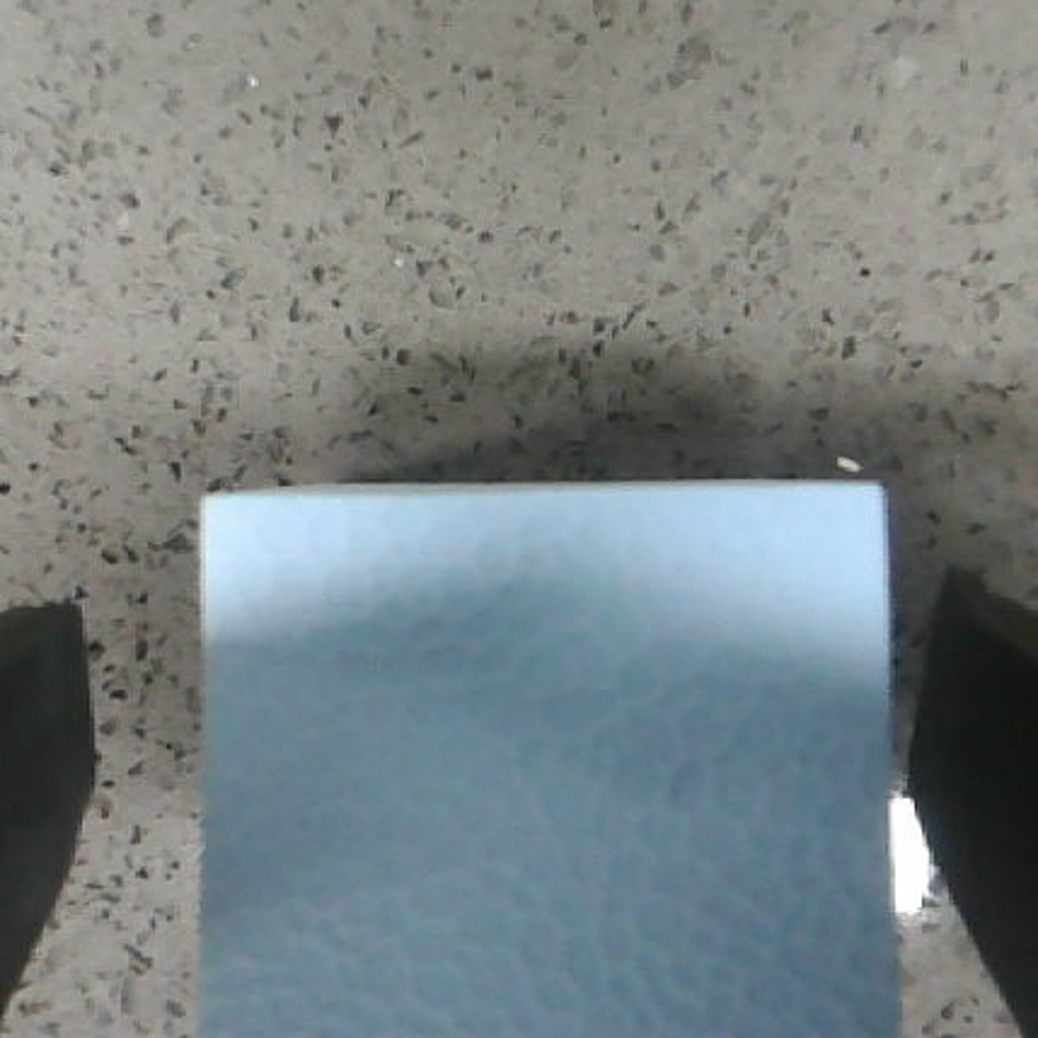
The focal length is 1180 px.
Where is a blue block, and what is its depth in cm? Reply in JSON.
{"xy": [548, 741], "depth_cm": 10.3}
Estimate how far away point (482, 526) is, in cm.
10.5
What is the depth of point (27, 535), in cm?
16.8
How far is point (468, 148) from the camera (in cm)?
17.0
